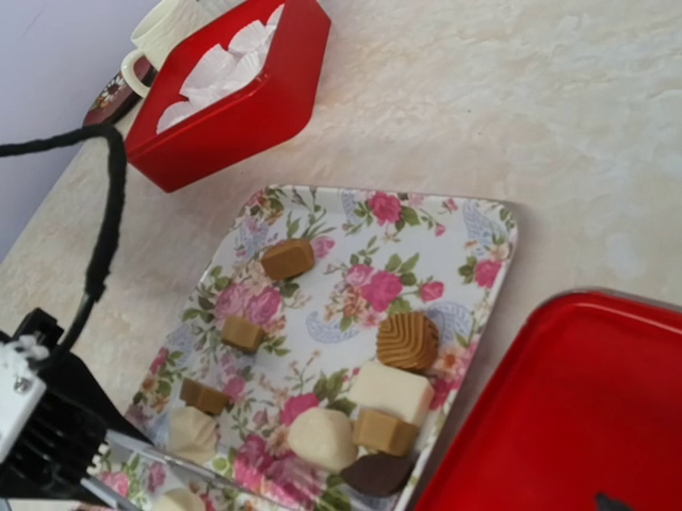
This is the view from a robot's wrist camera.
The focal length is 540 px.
What's the overall length of the tan chocolate located at (288,260)? (in centimetres) Just the number. 3.3
In the real world, how wide is the tan chocolate located at (288,260)? (in centimetres) Just the number. 2.1
Measure how far the red box located at (263,114) and the tan chocolate located at (288,260) are from each other. (in centimetres) Just the number. 14.8
Identify the one closer to the camera: the red box located at (263,114) or the mug located at (174,20). red box
What depth would a depth sensor at the camera report for the tan chocolate located at (288,260)? (in centimetres) Just the number. 32.9
